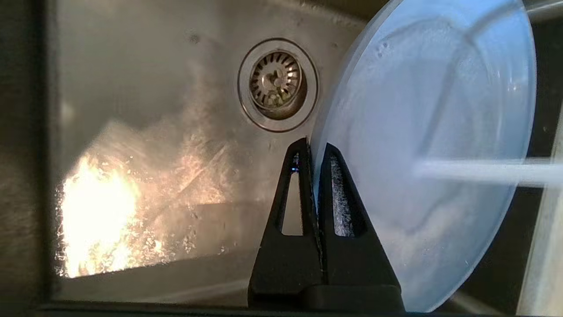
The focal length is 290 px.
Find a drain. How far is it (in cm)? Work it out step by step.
Location: (276, 73)
Opposite edges: (277, 38), (277, 131)
Apparent size = 131 - 38 = 93 px
Actual size ~ 11.8 cm
Distance = focal length * actual size / apparent size = 290 * 11.8 / 93 = 36.8 cm
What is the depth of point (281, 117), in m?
0.386
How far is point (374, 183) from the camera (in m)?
0.170
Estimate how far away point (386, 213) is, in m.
0.182
